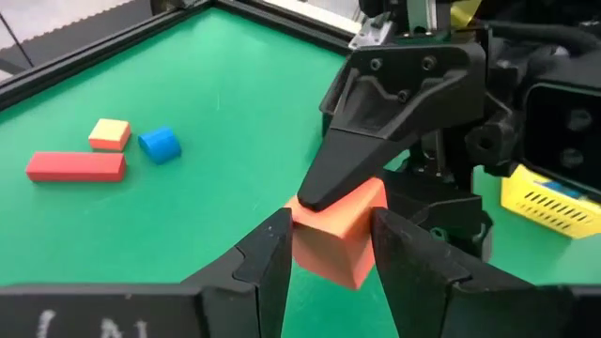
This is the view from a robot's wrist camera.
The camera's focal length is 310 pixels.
Relative to the point where the closed fingertips meet, find the position of the red bar along the camera axes x right, y down, z forward. Give the answer in centimeters.

(-23.0, -2.3, 16.7)

